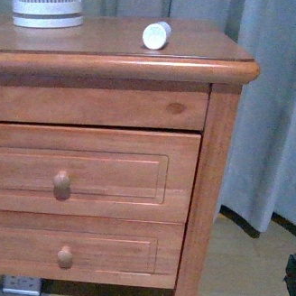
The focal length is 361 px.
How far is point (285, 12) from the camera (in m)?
0.690
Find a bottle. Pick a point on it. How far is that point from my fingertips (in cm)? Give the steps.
Where the fingertips would meet: pixel (136, 267), depth ≈ 10.0 cm
Bottle: pixel (155, 35), depth ≈ 43.9 cm
Forward = object depth − fingertip depth = 43.9 − 10.0 = 33.9 cm
Right of the fingertips ≈ 5.0 cm
Down from the fingertips ≈ -20.7 cm
Straight-line distance = √(forward² + right² + down²) = √(33.9² + 5.0² + (-20.7)²) = 40.0 cm
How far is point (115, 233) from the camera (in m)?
0.572
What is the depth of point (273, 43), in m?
0.715
